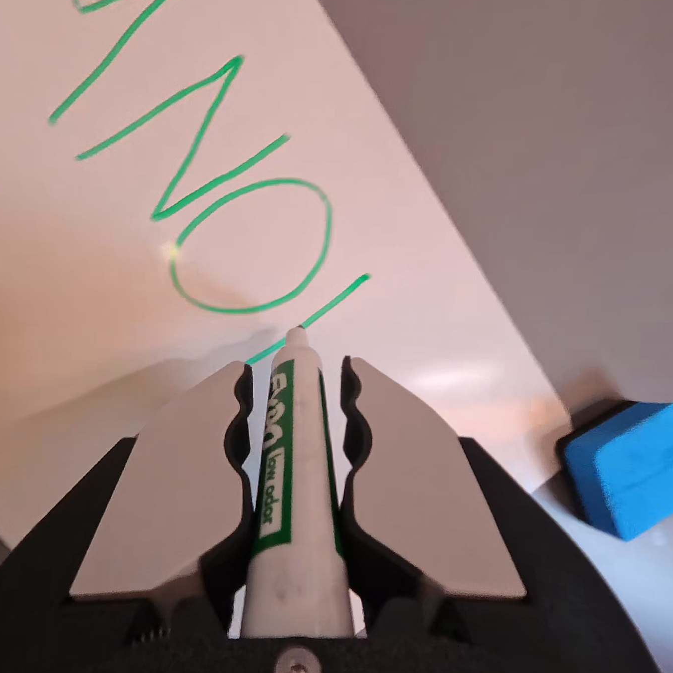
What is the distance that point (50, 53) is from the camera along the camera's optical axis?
15.9 cm

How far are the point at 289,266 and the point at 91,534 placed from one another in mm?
131

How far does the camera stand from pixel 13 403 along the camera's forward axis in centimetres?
14.4

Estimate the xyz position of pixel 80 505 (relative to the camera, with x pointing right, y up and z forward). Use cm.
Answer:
(-4.9, -3.2, 6.8)

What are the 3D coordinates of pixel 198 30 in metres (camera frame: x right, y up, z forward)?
(-0.056, 0.119, 0.174)

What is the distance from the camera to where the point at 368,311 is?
7.17 inches

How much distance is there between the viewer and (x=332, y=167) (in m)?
0.18

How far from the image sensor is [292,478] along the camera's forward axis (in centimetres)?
7.7

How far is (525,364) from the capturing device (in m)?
0.20

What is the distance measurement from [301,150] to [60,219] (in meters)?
0.10

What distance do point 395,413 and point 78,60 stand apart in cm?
17.9

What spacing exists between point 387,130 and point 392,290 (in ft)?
0.22

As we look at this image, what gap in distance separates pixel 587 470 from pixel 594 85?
17.6 centimetres

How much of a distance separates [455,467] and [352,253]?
117 millimetres

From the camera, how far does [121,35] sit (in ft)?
0.55

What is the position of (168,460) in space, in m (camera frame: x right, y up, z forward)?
(-0.036, -0.027, 0.081)

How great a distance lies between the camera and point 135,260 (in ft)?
0.53

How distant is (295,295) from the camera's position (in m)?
0.17
